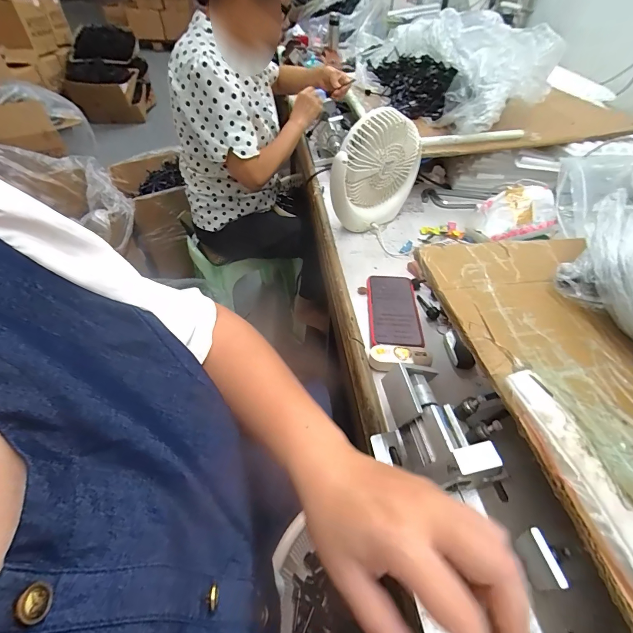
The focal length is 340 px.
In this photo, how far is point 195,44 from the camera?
2.298 feet

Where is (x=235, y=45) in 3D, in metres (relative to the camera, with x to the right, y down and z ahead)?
(-0.204, -0.696, 0.863)

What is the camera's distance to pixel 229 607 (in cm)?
20.7

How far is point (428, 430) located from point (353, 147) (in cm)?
48.5

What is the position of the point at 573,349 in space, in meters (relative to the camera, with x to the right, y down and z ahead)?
(0.262, 0.033, 0.332)

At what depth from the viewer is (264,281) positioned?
5.239 ft

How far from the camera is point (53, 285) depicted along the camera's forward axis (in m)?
0.218

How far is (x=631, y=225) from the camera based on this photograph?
350 millimetres

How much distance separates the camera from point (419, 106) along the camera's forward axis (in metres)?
0.824

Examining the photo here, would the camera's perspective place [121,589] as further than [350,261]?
No

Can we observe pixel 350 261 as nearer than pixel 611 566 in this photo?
No

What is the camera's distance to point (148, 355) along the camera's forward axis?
9.93 inches

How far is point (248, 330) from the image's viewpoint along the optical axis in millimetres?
367

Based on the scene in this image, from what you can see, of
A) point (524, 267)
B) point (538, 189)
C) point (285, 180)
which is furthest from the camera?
point (285, 180)

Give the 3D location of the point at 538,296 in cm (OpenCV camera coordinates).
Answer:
(26.2, -2.4, 38.6)

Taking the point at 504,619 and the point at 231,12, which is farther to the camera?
the point at 231,12

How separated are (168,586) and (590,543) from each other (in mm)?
267

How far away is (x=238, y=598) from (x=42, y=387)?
170 millimetres

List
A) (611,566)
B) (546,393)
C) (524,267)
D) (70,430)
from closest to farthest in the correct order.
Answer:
(70,430) < (611,566) < (546,393) < (524,267)

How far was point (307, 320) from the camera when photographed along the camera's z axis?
121.9cm

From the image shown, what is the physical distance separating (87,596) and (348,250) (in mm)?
592

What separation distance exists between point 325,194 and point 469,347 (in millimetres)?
609

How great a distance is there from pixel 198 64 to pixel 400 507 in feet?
2.790
